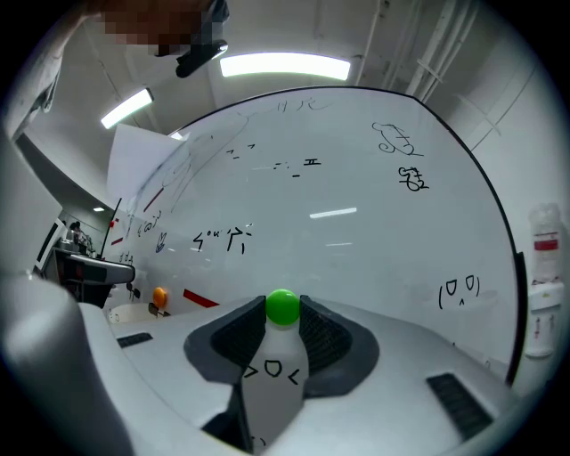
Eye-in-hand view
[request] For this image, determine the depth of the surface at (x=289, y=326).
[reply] The distance from the camera to the surface at (x=289, y=326) is 4.4 inches.
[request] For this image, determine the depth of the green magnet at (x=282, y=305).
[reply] The distance from the camera to the green magnet at (x=282, y=305) is 4.1 inches.
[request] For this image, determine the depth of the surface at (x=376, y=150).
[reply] The distance from the camera to the surface at (x=376, y=150) is 6.6 inches.
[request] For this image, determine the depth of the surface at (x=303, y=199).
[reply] The distance from the camera to the surface at (x=303, y=199) is 6.3 inches.
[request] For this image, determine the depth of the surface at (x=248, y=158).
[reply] The distance from the camera to the surface at (x=248, y=158) is 8.4 inches.
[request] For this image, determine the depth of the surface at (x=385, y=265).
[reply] The distance from the camera to the surface at (x=385, y=265) is 4.5 inches.
